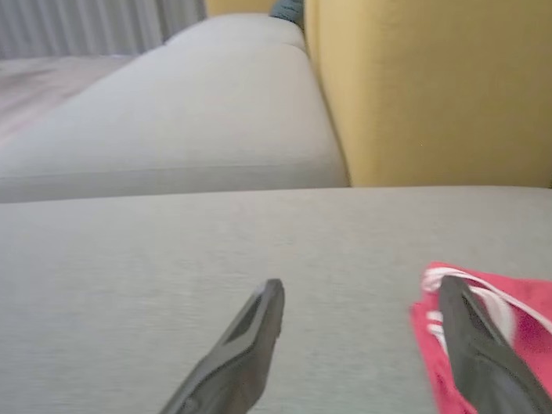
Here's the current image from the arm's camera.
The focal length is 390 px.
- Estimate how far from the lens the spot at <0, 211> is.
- 0.434 m
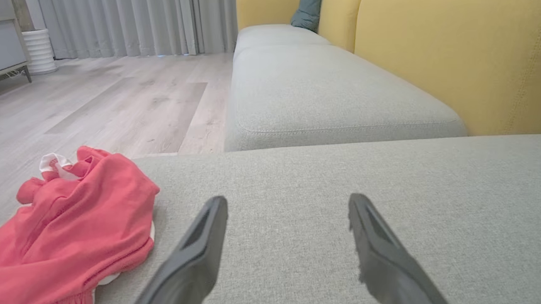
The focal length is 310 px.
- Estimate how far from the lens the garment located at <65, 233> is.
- 0.242 m
